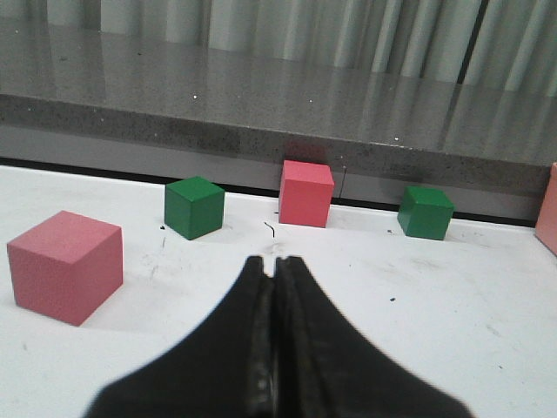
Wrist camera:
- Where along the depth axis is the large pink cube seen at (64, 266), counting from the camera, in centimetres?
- Its depth is about 31.6 centimetres.
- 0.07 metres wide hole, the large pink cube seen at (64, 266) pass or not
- No
